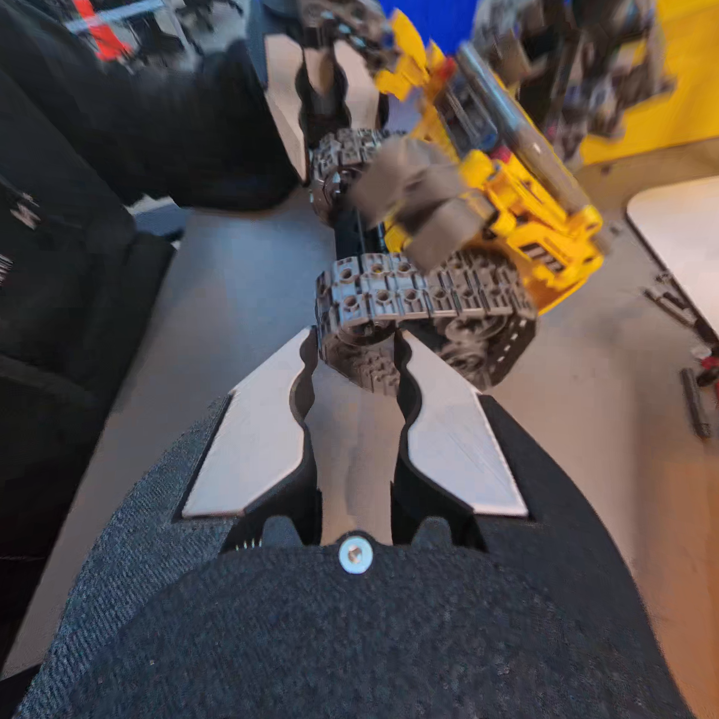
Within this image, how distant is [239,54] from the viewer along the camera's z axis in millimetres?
285

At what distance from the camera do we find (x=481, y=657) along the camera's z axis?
4.1 cm

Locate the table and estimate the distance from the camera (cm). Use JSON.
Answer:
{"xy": [233, 272], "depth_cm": 30.8}

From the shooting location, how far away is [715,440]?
0.555 feet

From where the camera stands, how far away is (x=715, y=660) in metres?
0.13

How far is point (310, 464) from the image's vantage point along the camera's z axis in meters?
0.07

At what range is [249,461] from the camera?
0.236 ft

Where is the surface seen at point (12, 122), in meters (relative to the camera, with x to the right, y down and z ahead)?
(-0.263, -0.180, 0.229)

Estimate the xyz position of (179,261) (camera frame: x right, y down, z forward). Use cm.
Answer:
(-19.8, -10.8, 33.2)

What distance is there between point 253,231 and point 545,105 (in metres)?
0.28

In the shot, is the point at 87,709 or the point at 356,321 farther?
the point at 356,321

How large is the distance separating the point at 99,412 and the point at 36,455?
1.73 inches

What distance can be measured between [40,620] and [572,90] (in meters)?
0.40

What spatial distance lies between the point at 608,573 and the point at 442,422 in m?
0.04

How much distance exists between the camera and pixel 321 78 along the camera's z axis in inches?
9.26

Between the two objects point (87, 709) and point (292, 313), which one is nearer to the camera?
point (87, 709)

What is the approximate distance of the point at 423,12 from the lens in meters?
0.39

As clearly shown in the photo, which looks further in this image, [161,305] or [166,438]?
[161,305]
